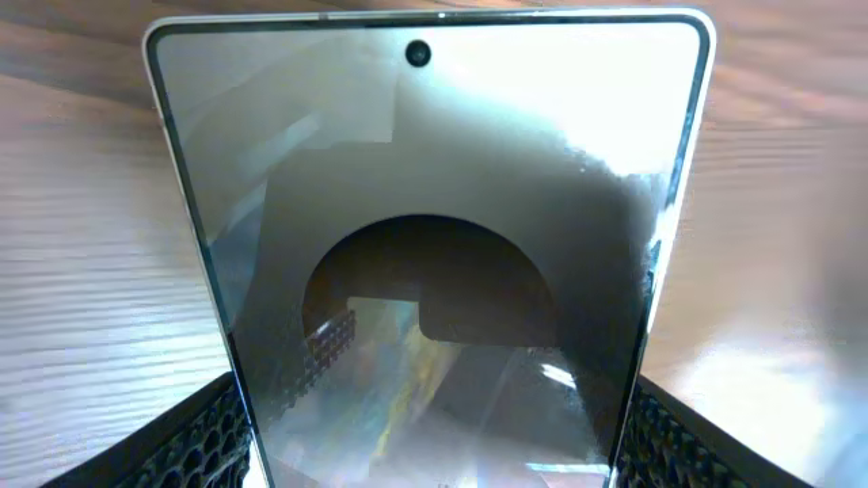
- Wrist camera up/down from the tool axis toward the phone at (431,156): Up.
